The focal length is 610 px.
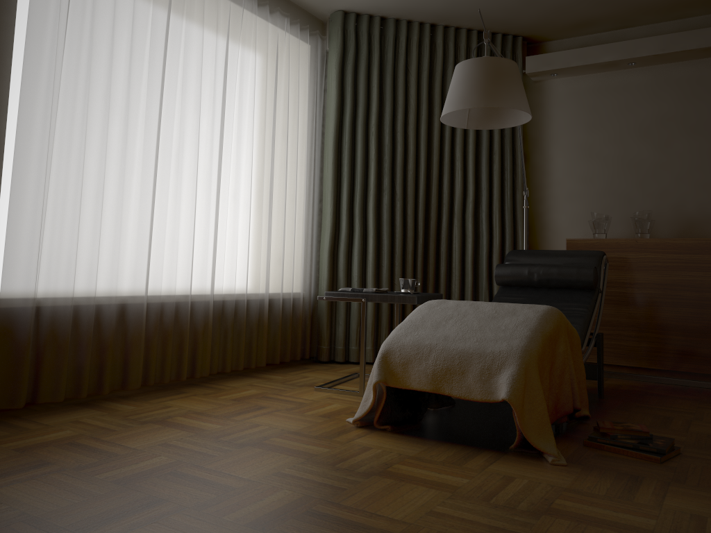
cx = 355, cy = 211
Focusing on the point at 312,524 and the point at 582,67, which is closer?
the point at 312,524

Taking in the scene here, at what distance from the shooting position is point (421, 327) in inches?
99.7

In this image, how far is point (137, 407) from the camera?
273 centimetres

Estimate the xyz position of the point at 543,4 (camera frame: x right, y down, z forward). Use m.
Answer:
(1.27, -1.40, 4.16)

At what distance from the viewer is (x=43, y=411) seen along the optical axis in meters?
2.59

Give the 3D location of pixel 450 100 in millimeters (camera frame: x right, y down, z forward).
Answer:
(466, -539, 2994)

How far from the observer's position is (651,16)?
429 centimetres

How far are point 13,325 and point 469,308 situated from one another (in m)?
1.88

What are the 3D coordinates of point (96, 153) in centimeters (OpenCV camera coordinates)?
(-119, -27, 282)

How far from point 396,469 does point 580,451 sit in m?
0.74

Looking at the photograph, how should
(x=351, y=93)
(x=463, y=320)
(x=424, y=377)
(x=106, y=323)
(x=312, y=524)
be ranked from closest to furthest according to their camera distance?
(x=312, y=524)
(x=424, y=377)
(x=463, y=320)
(x=106, y=323)
(x=351, y=93)

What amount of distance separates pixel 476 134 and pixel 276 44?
1653 mm

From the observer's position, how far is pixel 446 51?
4.58 m

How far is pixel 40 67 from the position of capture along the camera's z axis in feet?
8.54

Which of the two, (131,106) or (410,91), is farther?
(410,91)

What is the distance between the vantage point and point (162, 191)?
10.3 feet

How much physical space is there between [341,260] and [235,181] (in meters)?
1.03

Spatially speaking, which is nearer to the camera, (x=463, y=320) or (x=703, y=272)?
(x=463, y=320)

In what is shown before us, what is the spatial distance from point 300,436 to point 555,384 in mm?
1019

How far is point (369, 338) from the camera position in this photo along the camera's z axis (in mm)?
4172

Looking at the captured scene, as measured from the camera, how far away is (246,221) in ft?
12.0

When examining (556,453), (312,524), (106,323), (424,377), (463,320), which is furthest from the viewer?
(106,323)

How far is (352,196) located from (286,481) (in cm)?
268
